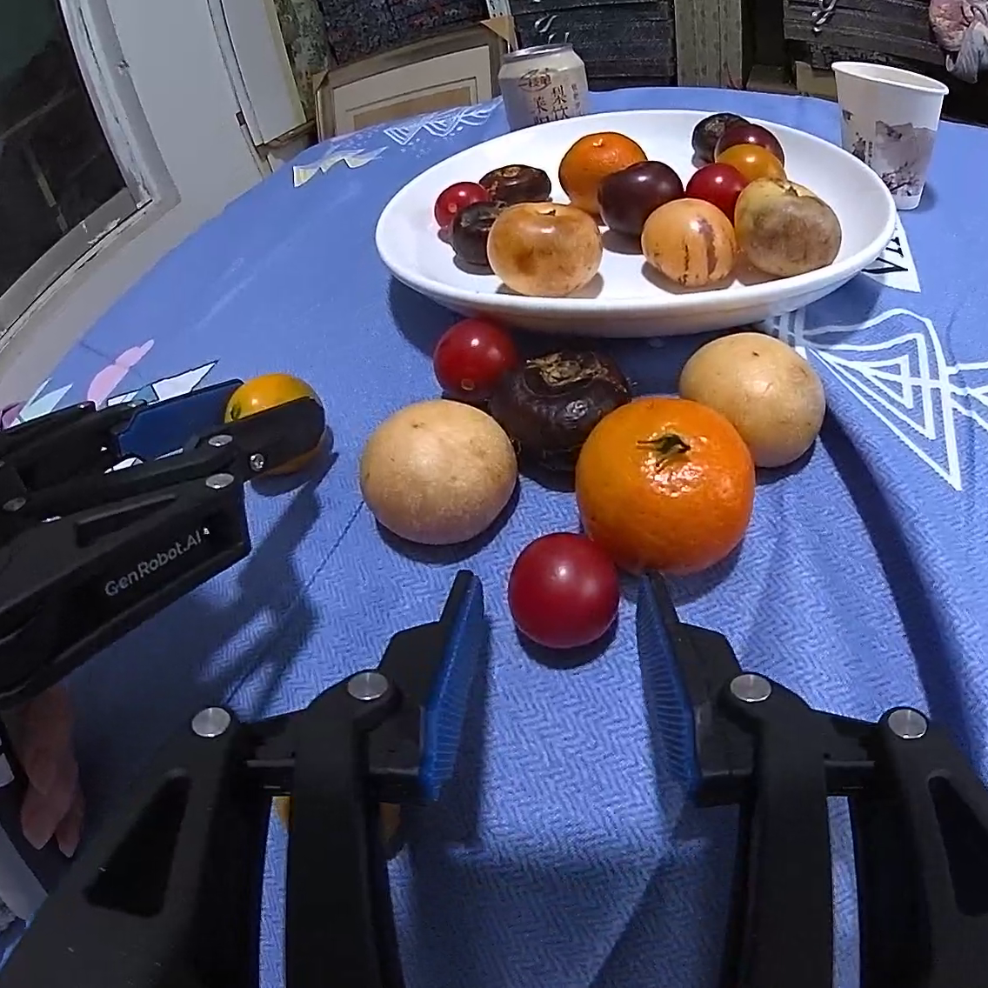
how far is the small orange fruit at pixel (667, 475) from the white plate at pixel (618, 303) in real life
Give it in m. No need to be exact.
0.07

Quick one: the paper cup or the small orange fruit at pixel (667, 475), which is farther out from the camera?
paper cup

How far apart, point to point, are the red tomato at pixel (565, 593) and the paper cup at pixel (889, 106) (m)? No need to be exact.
0.30

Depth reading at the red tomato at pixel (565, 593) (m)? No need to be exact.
0.11

